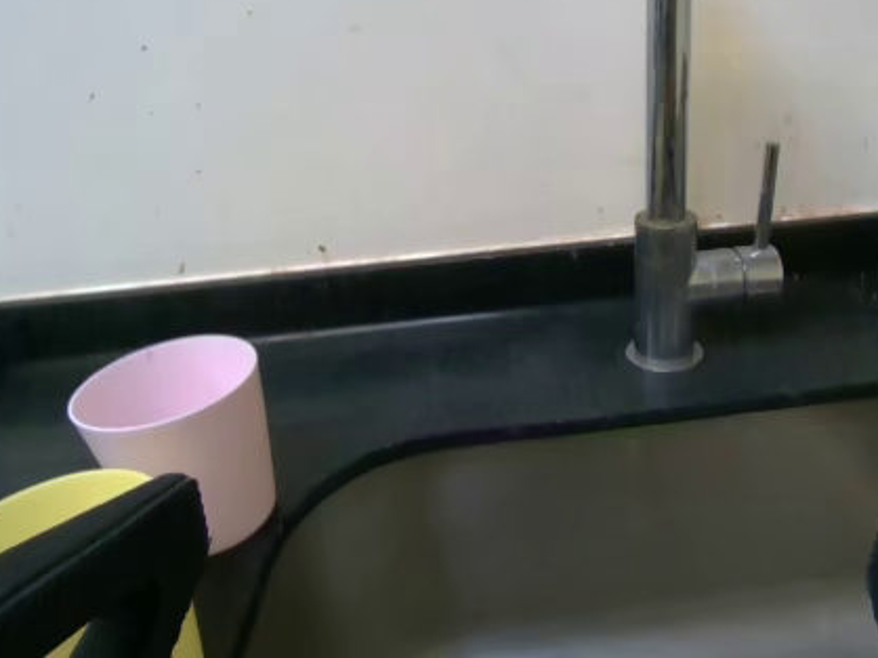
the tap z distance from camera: 477mm
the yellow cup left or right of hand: Left
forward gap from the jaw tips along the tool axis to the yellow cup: 89mm
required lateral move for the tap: Right
